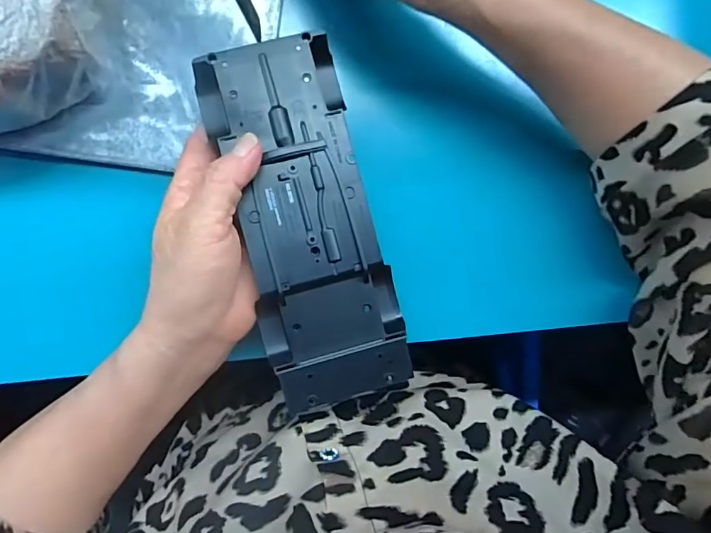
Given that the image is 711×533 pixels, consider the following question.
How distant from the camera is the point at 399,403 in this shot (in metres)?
0.316

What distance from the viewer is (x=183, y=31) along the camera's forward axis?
0.288 metres

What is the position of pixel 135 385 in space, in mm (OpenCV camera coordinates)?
(-116, 62, 251)

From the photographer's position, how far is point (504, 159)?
1.115 ft

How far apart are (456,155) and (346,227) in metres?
0.122

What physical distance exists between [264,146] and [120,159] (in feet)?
0.311

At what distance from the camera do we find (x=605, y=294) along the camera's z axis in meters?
0.332

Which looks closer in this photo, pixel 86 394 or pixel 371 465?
pixel 86 394

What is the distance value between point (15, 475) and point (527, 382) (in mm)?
606

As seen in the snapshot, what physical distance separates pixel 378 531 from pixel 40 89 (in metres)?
0.287

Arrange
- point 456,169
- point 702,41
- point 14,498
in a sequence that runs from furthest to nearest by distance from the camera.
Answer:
1. point 702,41
2. point 456,169
3. point 14,498

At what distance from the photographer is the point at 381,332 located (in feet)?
0.899

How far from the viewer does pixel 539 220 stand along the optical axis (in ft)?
1.126

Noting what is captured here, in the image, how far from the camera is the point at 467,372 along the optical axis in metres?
0.500

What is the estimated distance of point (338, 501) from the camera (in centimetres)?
27.1

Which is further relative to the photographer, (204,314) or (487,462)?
(487,462)

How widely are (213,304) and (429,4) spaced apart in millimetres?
184

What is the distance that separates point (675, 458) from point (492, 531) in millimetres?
94

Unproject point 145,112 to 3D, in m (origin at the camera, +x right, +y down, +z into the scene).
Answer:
(-0.125, -0.091, 0.285)

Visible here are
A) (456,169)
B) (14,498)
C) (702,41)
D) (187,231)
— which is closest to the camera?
(187,231)

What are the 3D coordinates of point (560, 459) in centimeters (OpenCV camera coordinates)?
(10.7, 10.2, 26.5)

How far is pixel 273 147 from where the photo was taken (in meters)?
0.259

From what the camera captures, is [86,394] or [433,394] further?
[433,394]
